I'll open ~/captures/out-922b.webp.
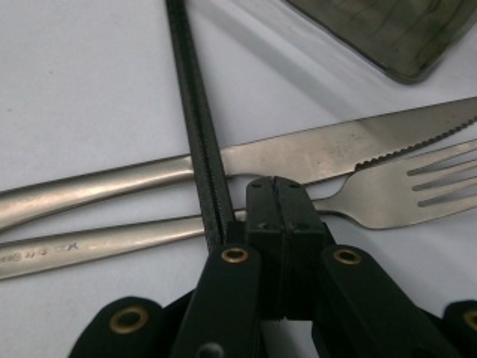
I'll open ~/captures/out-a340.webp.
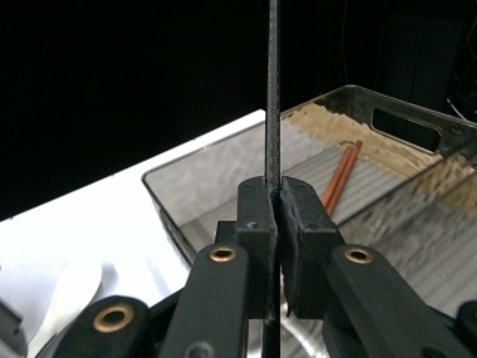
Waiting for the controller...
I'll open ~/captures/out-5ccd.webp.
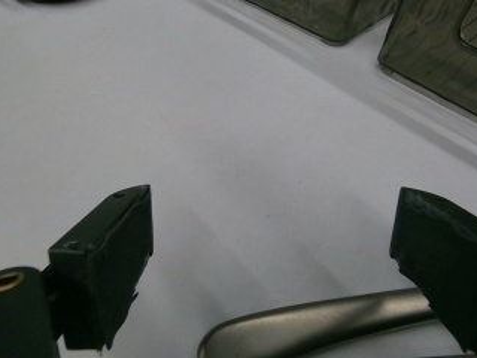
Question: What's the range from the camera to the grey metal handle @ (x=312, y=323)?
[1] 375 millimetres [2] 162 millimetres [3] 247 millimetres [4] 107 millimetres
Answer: 4

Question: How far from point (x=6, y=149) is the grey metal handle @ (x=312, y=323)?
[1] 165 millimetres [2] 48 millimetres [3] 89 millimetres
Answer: 1

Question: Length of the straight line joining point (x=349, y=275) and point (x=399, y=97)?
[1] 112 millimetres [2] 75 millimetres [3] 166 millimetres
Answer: 1

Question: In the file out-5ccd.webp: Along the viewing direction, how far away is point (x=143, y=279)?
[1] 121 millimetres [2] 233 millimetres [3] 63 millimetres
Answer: 1

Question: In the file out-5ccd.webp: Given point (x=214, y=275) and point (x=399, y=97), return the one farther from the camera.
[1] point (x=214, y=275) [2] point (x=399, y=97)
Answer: 2

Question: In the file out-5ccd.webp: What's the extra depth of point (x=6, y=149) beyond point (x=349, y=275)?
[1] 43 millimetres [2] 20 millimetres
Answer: 1

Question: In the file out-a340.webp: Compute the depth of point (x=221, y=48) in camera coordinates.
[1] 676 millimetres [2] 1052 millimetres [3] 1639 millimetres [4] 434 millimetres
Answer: 2

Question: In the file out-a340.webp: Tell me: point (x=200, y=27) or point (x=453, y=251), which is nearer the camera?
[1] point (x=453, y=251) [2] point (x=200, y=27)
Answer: 1

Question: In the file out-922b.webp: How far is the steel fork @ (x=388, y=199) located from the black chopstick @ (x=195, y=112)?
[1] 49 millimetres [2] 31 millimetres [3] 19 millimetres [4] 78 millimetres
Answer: 4

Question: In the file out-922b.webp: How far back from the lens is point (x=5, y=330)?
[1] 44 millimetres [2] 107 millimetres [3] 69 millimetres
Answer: 2

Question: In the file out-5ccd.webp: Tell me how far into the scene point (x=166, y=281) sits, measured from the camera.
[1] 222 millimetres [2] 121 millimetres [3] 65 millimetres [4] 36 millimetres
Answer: 2

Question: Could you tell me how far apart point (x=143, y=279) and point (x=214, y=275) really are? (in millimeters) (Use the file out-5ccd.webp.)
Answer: 26 millimetres.

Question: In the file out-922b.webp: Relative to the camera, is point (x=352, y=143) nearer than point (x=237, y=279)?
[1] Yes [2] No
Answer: 2

